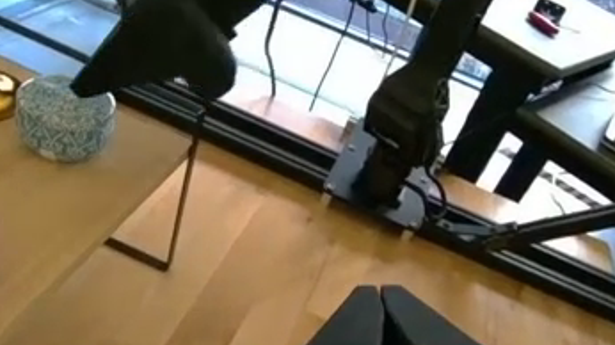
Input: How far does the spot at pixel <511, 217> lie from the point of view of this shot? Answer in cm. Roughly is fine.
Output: 78 centimetres
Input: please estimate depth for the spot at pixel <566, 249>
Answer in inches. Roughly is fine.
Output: 30 inches
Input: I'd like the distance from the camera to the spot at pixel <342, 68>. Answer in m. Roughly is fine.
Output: 2.97 metres
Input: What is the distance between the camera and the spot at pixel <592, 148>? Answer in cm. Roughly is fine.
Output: 91 centimetres
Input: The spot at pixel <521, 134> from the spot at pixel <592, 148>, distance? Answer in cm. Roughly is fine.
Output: 11 centimetres
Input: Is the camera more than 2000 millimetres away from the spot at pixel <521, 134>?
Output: no
